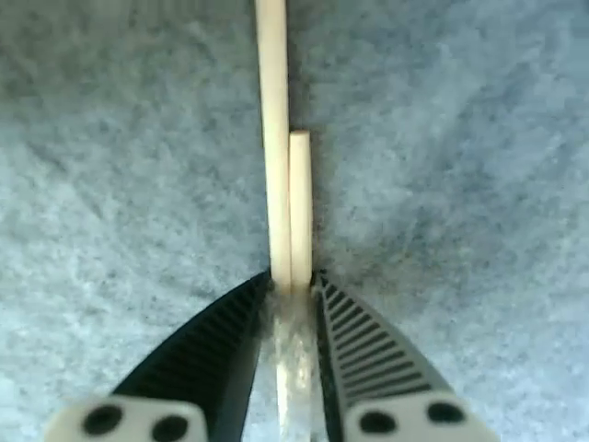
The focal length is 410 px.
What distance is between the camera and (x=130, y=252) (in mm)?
109

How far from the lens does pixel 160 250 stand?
10.9 centimetres

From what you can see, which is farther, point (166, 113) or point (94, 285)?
point (94, 285)

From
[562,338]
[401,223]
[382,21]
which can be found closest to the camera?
[382,21]

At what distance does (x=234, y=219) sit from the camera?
105 millimetres

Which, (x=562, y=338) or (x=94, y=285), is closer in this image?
(x=94, y=285)

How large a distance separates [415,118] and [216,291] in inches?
2.74

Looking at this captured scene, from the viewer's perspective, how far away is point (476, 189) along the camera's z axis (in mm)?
103

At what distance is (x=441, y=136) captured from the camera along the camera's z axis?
0.096 metres

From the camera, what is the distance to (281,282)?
0.369 feet

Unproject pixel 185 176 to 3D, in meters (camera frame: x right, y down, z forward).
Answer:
(-0.026, -0.010, 0.098)

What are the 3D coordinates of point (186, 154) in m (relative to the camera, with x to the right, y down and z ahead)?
(-0.025, -0.015, 0.095)

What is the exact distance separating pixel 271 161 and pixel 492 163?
0.053 meters

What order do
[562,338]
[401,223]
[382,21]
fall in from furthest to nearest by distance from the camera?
[562,338], [401,223], [382,21]

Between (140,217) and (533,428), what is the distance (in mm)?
165

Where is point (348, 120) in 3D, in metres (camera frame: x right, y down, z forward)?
(0.012, -0.022, 0.092)

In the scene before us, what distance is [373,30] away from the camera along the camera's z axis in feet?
0.272

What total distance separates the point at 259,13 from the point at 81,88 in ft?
0.131

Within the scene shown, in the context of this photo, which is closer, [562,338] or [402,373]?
[402,373]

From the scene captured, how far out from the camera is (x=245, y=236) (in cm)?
10.8

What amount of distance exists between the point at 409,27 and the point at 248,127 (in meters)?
0.039

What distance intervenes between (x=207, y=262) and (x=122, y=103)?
0.045m

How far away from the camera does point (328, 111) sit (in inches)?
3.59
